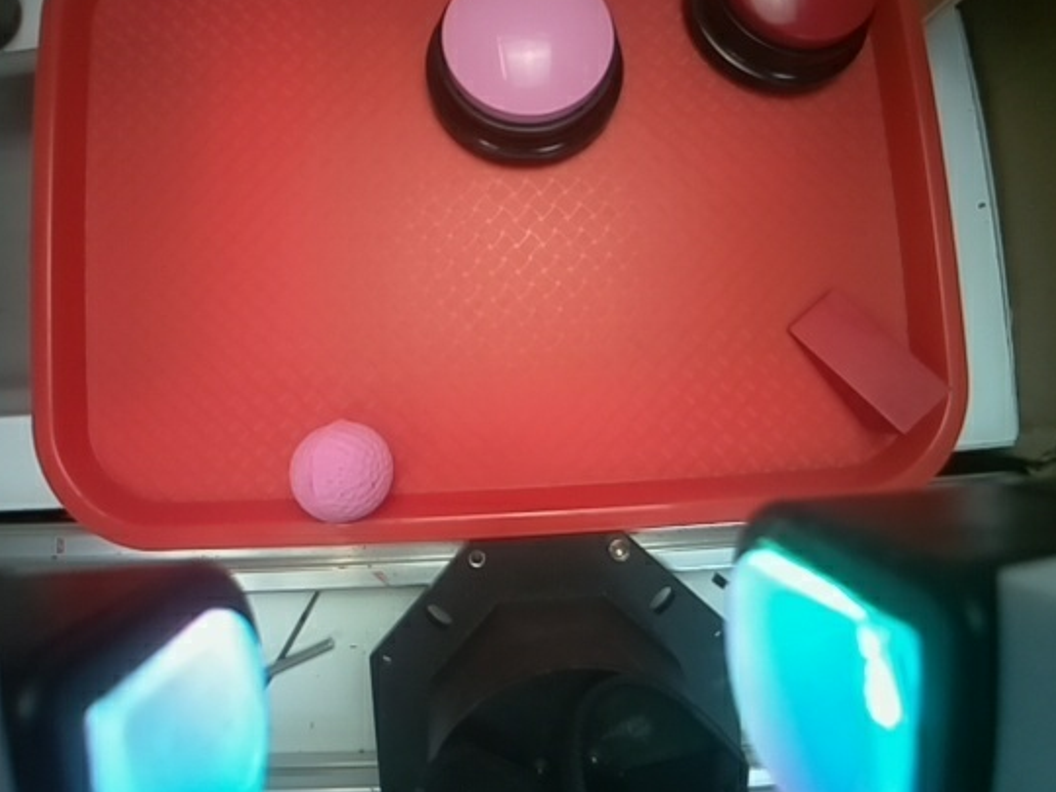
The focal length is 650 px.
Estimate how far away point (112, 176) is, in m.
0.291
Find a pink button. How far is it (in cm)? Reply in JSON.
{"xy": [525, 47], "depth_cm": 26.4}
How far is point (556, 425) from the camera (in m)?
0.289
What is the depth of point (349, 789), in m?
0.278
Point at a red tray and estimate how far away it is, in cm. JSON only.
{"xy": [202, 186], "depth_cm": 29.2}
